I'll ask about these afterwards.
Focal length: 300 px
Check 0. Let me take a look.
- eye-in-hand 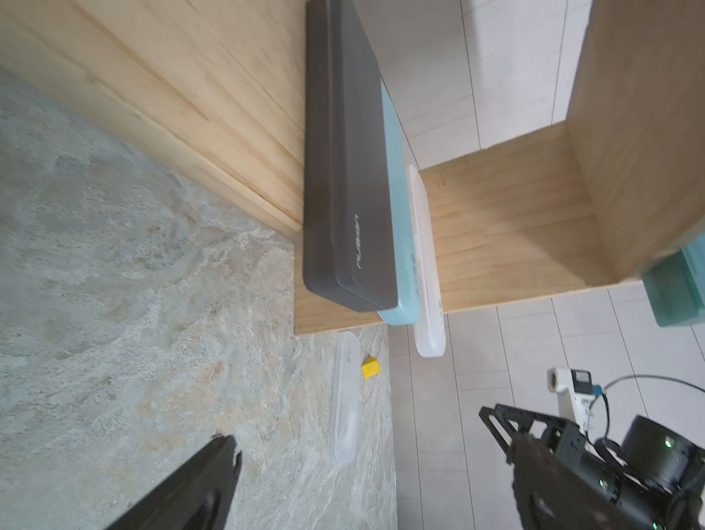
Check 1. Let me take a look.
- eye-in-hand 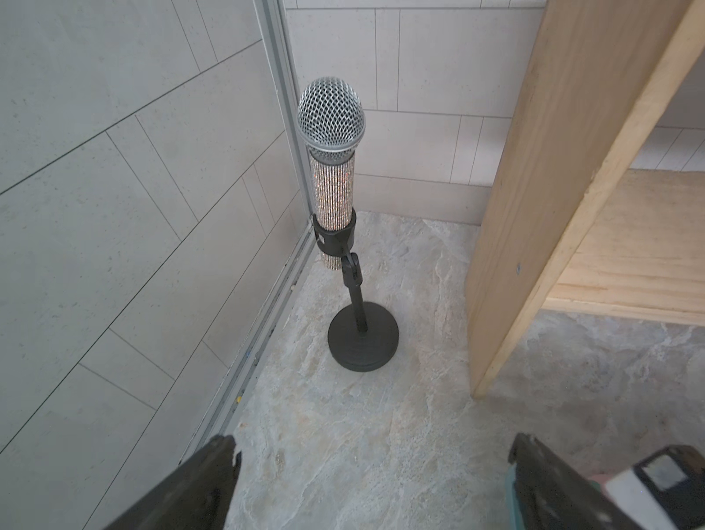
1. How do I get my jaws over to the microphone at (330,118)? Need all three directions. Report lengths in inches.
left: 1.3; up: 3.4; forward: 7.3
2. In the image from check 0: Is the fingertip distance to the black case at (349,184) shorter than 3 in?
no
